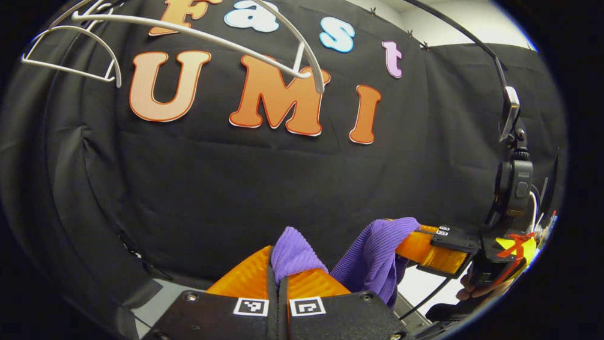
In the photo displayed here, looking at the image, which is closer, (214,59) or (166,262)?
(214,59)

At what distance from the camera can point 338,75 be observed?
0.66 m

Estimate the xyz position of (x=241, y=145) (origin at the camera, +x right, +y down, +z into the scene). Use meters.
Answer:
(-0.207, -0.093, 0.625)

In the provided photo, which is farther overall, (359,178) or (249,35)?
(359,178)

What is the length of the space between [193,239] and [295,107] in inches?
28.51

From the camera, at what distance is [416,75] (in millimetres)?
799

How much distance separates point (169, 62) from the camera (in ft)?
1.48

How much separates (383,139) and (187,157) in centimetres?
79.0

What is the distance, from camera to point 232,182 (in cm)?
64.8

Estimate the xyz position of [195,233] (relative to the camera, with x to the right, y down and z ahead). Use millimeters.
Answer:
(-418, 301, 651)

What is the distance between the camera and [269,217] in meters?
0.73

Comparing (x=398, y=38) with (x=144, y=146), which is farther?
(x=398, y=38)

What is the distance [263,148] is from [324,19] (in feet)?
2.27

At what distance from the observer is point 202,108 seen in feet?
1.80

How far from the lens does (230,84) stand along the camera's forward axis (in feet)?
1.82

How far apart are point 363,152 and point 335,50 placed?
49.5 centimetres

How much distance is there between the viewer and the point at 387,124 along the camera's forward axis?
77.7 cm
